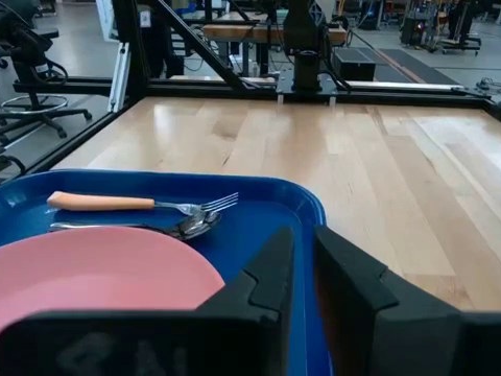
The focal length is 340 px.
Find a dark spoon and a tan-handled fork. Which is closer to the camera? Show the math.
Dark spoon: pixel (192, 226), depth ≈ 31.1 cm
Tan-handled fork: pixel (136, 202), depth ≈ 34.5 cm
Comparison: 31.1 < 34.5
Answer: dark spoon
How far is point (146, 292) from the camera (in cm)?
23.7
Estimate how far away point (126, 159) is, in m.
0.455
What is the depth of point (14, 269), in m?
0.241
